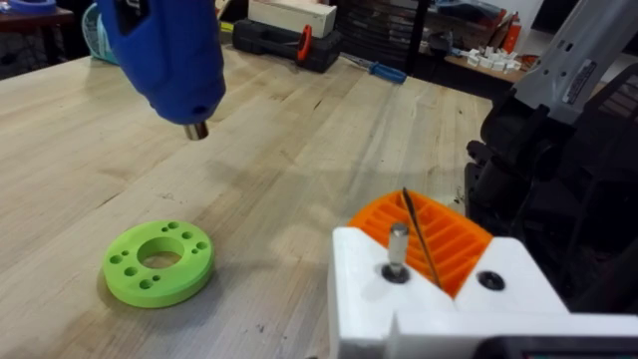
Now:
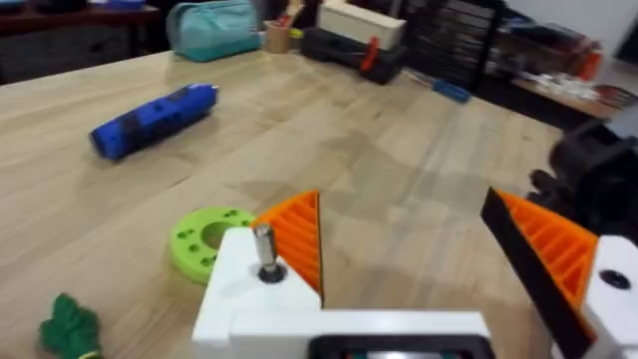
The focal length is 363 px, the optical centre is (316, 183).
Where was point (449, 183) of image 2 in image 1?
[393, 165]
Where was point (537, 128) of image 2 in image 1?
[469, 101]
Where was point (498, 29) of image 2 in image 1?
[428, 9]
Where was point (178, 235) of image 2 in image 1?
[112, 260]
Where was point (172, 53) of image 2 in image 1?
[92, 58]
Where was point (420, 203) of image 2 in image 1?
[366, 189]
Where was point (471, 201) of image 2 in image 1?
[414, 178]
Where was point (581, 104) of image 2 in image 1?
[507, 74]
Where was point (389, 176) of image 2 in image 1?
[334, 165]
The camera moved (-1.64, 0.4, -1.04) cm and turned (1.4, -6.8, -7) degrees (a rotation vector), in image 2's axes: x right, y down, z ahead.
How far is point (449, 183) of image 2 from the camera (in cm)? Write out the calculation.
Match in image 1: (393, 165)
Lens distortion: small
Corrected for the turn = (393, 165) rotated by (-1.4, 6.8, 7) degrees = (440, 186)
Disparity in x = 440 - 449 = -9 px, too small to triangulate
Estimated depth: about 54.8 cm
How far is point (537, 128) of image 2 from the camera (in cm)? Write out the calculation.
Match in image 1: (469, 101)
Lens distortion: small
Corrected for the turn = (469, 101) rotated by (-1.4, 6.8, 7) degrees = (531, 129)
Disparity in x = 531 - 537 = -6 px, too small to triangulate
Estimated depth: about 80.4 cm
